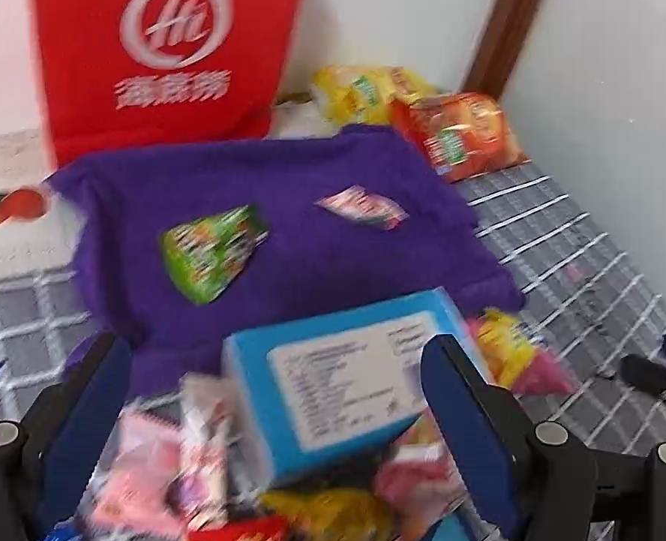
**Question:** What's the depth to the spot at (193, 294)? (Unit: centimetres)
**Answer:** 32.5 cm

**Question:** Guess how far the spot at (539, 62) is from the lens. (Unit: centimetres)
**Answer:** 67.7 cm

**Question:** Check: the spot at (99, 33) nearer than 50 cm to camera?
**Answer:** yep

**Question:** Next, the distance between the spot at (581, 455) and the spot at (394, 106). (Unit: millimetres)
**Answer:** 497 mm

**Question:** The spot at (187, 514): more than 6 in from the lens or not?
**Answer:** yep

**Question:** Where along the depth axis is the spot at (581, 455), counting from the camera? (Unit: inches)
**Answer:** 2.8 in

